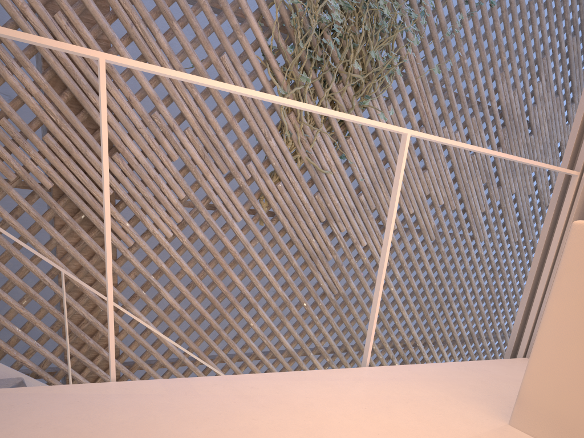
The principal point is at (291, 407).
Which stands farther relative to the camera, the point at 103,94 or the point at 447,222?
the point at 447,222

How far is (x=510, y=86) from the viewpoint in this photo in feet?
9.64

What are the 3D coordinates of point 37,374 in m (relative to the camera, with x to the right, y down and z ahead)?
(-1.10, -0.14, 2.03)

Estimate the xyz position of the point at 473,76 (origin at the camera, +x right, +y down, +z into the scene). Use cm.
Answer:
(162, -296, 420)

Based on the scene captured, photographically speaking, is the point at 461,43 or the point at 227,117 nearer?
the point at 227,117

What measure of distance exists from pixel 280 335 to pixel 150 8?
89.5 inches

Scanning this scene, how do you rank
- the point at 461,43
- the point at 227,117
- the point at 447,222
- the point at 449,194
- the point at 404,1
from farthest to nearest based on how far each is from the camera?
1. the point at 447,222
2. the point at 449,194
3. the point at 461,43
4. the point at 404,1
5. the point at 227,117

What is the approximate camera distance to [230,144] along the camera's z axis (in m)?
2.12

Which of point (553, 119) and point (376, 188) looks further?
point (553, 119)

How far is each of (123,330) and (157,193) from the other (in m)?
0.63

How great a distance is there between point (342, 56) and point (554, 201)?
1568 millimetres

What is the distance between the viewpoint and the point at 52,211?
6.17 ft

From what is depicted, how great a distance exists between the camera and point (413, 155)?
2.72m

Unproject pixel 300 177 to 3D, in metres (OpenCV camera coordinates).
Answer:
(0.04, -1.16, 2.37)

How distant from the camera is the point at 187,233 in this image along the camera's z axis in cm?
358

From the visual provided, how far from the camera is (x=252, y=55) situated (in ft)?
6.64

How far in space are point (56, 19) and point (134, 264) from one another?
852 mm

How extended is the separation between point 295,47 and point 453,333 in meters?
2.17

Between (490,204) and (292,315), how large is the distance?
180 centimetres

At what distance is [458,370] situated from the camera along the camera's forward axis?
1151 mm

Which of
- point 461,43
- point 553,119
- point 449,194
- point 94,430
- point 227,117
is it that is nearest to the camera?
point 94,430

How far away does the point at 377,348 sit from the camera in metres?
3.15

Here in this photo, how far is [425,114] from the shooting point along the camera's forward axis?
2.65 m
